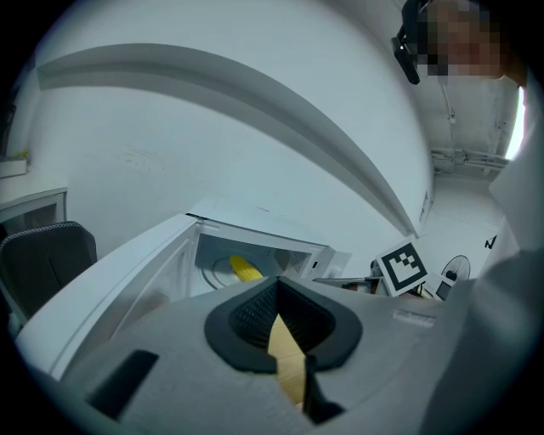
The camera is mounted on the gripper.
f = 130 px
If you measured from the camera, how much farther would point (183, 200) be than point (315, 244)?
162 mm
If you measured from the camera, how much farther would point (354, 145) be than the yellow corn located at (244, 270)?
210 mm
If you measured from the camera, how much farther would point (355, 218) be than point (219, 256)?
483 mm
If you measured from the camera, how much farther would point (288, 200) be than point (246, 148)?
140 mm
